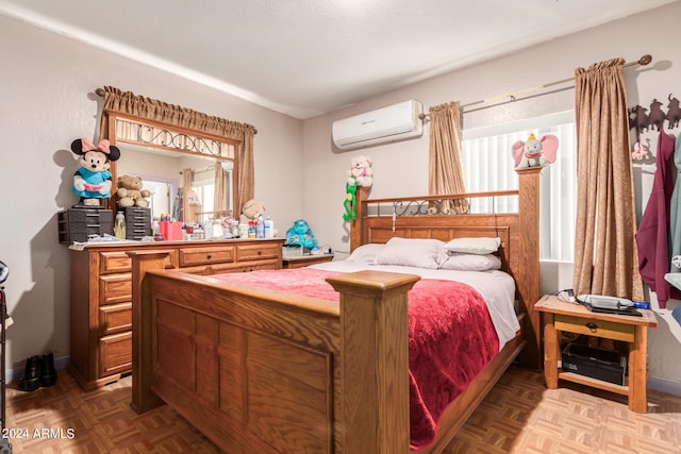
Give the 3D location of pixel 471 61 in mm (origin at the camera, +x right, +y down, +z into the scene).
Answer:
(1173, -1482, 2988)

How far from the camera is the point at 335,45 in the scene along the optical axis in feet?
8.87

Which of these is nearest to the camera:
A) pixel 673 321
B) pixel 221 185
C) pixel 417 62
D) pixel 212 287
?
pixel 212 287

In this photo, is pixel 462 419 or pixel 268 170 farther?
pixel 268 170

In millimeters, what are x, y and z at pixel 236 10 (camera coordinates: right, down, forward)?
(-702, -1469, 2266)

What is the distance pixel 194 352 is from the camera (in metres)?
1.59

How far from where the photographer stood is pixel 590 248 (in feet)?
7.68

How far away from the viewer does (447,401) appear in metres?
1.29

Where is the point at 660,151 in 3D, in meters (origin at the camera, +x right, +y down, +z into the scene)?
(2.01, -0.47, 2.10)

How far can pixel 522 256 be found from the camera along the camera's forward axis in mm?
2549

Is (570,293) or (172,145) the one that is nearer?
(570,293)

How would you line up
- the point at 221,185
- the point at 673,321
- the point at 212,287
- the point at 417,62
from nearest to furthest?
the point at 212,287 → the point at 673,321 → the point at 417,62 → the point at 221,185

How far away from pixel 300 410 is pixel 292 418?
65mm

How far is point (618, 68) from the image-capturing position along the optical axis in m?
2.29

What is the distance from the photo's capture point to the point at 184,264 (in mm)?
2727

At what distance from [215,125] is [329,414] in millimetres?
3179

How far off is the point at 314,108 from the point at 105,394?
3416 millimetres

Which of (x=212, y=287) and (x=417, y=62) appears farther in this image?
(x=417, y=62)

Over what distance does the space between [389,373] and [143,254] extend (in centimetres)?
163

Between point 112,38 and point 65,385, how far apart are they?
8.43 ft

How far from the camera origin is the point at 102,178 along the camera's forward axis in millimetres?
2521

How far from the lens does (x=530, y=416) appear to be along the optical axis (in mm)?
1855

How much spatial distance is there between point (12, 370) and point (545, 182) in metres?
4.22
